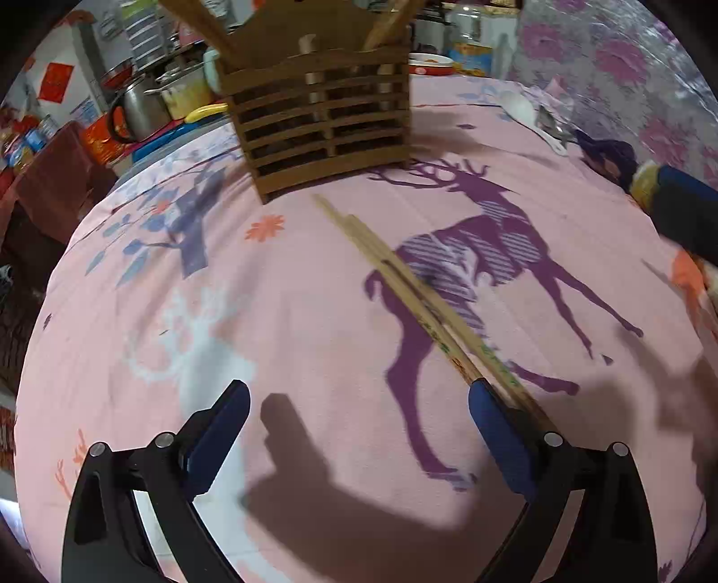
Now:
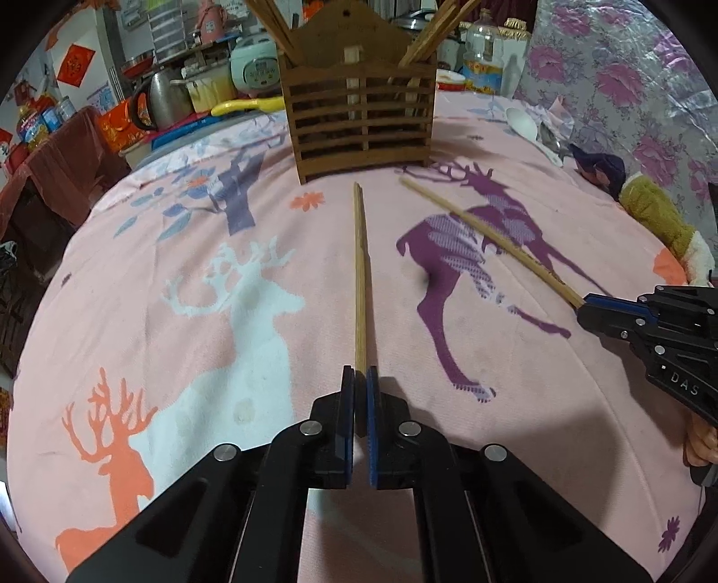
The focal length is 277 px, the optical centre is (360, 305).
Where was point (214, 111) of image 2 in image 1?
[188, 118]
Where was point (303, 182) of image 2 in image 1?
[265, 201]
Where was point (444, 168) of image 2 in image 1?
[429, 169]
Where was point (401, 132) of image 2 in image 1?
[374, 131]
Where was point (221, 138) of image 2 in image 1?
[190, 150]
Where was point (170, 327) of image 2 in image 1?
[131, 392]
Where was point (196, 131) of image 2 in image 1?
[173, 141]
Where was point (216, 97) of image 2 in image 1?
[194, 102]
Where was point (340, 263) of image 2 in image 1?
[296, 315]
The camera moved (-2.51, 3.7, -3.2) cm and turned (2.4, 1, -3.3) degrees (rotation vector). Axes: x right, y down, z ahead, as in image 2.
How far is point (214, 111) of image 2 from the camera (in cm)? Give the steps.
In image 1: (188, 118)
Lens distortion: too large to triangulate
Depth ≈ 49.2 cm
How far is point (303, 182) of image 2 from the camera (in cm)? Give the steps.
In image 1: (265, 201)
Lens distortion: too large to triangulate
Depth ≈ 24.8 cm
